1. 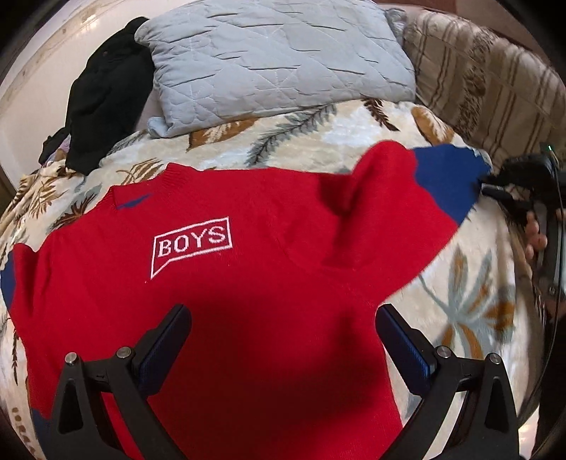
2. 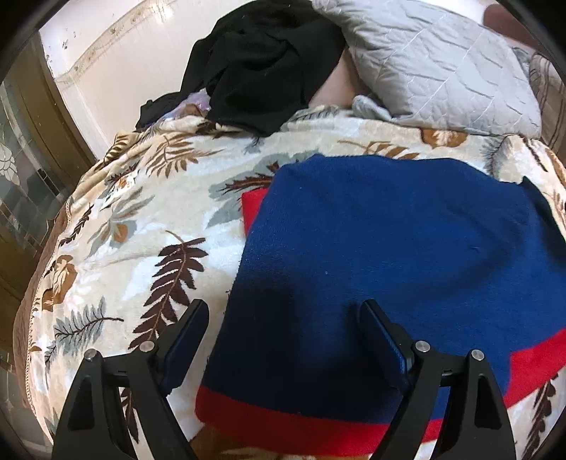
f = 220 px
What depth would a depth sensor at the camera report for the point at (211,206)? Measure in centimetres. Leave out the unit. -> 24.5
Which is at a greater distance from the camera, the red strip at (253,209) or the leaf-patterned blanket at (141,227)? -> leaf-patterned blanket
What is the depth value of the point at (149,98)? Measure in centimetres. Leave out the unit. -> 62.7
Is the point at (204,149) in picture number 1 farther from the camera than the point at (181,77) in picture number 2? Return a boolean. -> False
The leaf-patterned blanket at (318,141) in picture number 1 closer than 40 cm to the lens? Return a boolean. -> True
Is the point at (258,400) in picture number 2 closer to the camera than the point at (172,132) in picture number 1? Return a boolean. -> True
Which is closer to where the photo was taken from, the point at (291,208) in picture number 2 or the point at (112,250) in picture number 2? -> point at (291,208) in picture number 2
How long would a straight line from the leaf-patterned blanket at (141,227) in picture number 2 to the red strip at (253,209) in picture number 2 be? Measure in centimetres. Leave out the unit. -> 18.8
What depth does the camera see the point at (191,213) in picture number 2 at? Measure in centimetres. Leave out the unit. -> 24.7
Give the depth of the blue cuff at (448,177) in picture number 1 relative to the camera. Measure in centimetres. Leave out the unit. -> 22.8
